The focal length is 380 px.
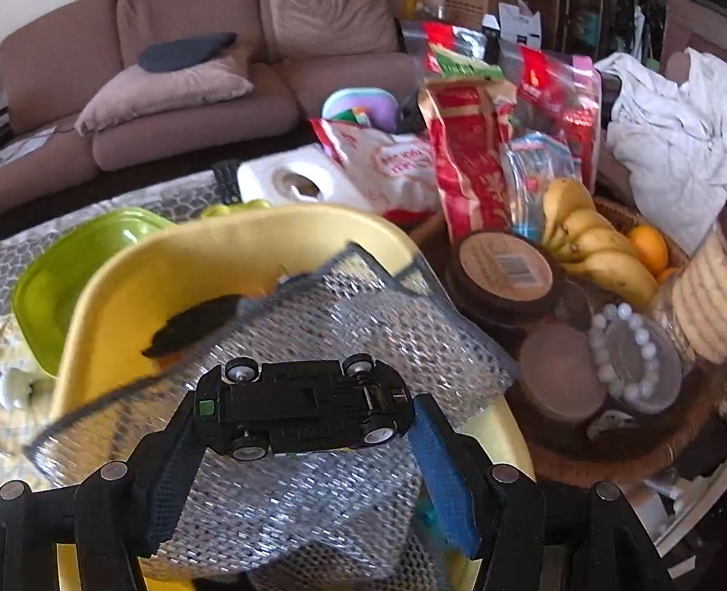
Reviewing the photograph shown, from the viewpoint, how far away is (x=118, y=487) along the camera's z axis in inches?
2.40

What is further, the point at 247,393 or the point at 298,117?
the point at 298,117

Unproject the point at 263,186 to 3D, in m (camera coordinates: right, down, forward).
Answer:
(-0.102, -0.114, 0.371)

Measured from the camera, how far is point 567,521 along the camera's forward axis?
0.206ft

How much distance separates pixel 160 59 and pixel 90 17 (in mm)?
679

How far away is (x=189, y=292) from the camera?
0.254 meters

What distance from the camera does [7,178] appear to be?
72.5 centimetres

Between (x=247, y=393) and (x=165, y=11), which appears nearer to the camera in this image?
(x=247, y=393)

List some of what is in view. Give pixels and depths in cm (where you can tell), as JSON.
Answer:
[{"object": "lime-green tray", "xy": [43, 290], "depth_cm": 35.7}, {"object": "brown sofa", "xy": [208, 46], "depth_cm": 84.8}, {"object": "yellow tub", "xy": [117, 297], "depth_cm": 20.5}, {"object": "white tissue box", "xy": [294, 180], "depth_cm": 39.6}, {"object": "bead bracelet", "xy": [630, 352]}, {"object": "black toy car", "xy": [303, 407], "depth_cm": 10.3}]

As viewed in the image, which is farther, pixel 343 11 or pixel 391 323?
pixel 343 11

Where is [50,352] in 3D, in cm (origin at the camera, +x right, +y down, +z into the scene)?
(-31.7, 6.0, 28.5)

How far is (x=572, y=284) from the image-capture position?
0.968 ft

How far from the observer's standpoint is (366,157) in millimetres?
466

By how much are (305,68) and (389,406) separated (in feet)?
4.487

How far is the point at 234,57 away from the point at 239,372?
3.767 feet

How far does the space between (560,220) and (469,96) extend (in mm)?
154

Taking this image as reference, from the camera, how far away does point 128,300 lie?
0.701 ft

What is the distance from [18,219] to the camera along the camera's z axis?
32.02 inches
